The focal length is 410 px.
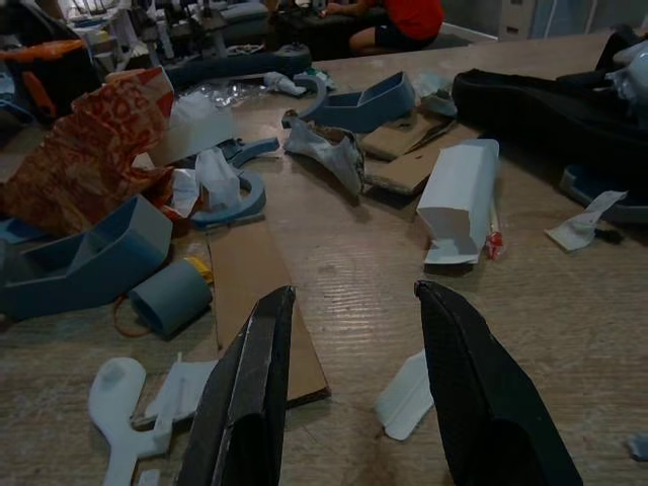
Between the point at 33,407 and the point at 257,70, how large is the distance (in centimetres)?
44.8

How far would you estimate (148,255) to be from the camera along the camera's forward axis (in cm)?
22.2

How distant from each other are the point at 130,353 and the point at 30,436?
46 millimetres

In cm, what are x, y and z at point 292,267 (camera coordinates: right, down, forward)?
(-1.7, 1.7, 23.5)

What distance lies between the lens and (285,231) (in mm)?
265

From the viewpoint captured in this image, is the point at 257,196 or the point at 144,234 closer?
the point at 144,234

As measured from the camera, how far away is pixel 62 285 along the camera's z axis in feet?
0.713

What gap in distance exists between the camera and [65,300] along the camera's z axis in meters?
0.222

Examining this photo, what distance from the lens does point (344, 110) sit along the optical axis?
0.363 metres

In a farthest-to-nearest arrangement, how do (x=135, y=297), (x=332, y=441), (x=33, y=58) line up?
(x=33, y=58)
(x=135, y=297)
(x=332, y=441)

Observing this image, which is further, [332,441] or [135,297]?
[135,297]

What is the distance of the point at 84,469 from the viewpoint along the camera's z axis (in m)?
0.154

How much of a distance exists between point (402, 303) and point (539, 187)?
0.469ft

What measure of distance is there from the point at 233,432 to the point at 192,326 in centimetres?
15.2

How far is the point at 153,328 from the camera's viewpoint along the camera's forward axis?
0.680 feet

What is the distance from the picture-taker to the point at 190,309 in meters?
0.204

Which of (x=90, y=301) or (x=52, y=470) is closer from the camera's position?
(x=52, y=470)

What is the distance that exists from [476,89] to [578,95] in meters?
0.073

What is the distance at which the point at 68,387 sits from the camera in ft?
0.607

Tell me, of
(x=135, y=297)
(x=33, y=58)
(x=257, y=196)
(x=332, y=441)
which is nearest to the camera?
(x=332, y=441)

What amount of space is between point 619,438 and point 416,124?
271 millimetres

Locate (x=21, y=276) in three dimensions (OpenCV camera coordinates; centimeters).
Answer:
(-16.4, 2.2, 22.8)

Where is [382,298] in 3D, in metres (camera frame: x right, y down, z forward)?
(0.030, 0.030, 0.209)
